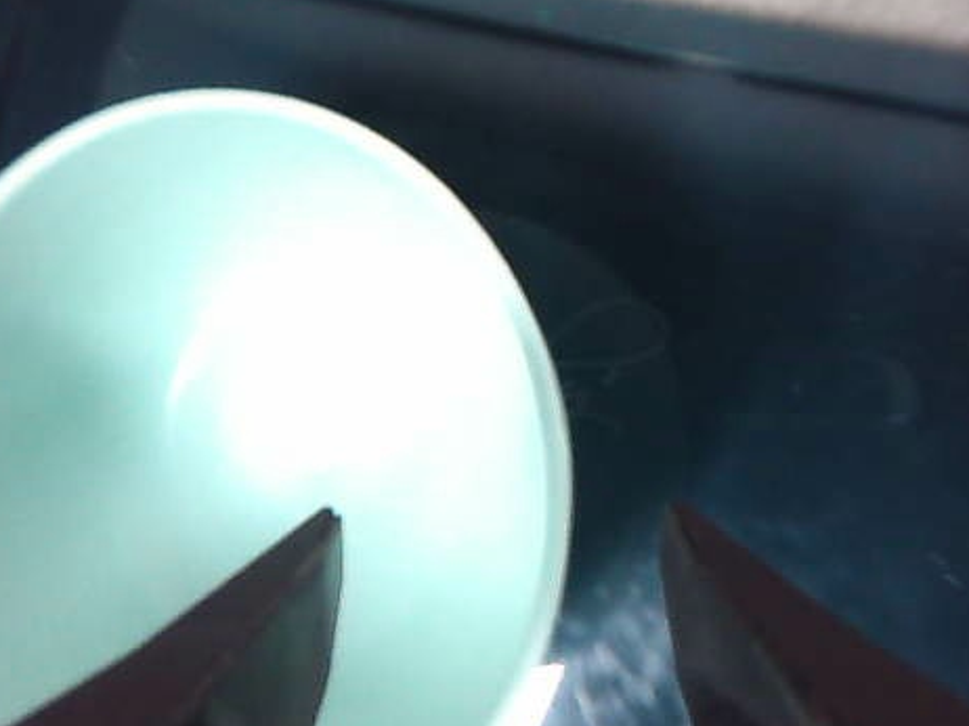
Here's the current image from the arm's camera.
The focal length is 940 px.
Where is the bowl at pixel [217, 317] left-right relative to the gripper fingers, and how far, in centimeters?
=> left by 5.9
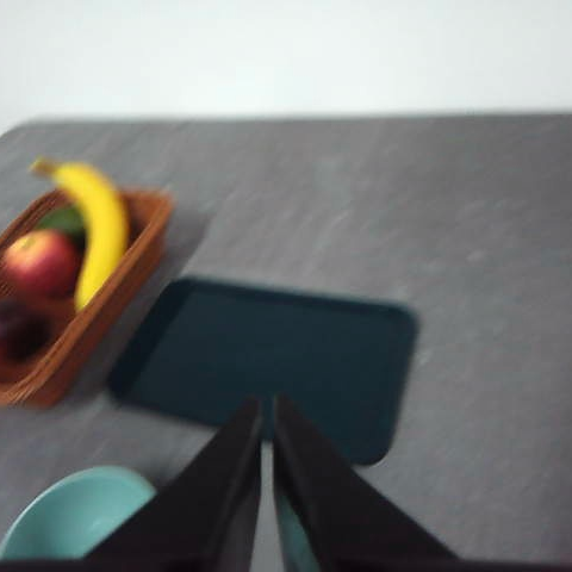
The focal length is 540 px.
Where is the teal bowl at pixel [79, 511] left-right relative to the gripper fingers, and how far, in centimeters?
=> left by 13.7
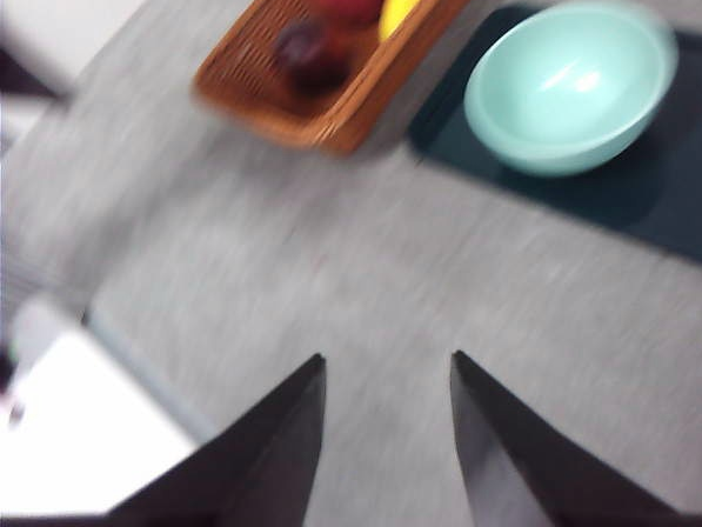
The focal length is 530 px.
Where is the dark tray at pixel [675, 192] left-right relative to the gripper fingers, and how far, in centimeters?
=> right by 17.9
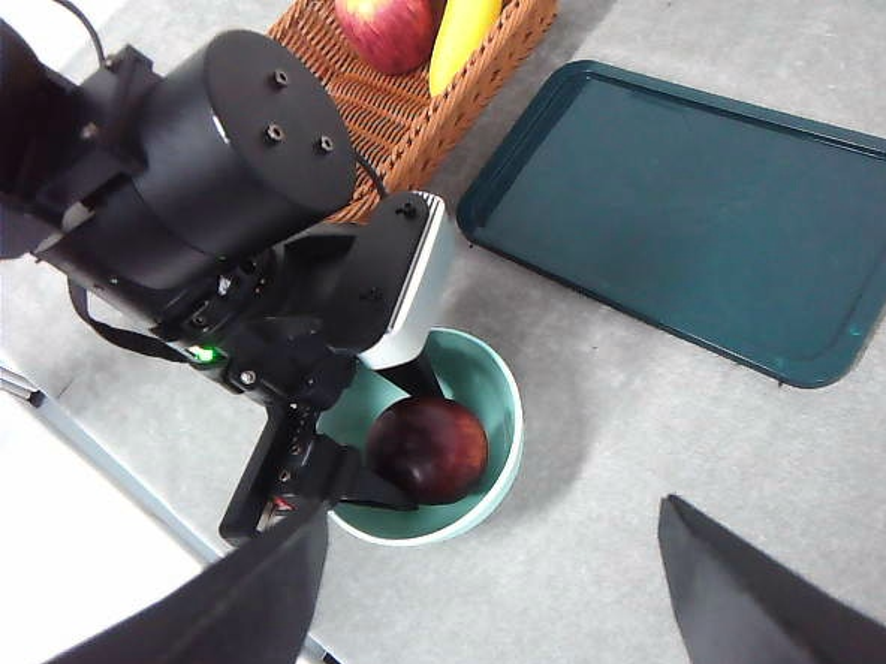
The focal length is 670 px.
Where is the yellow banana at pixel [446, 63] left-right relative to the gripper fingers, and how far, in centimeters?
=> left by 3.1
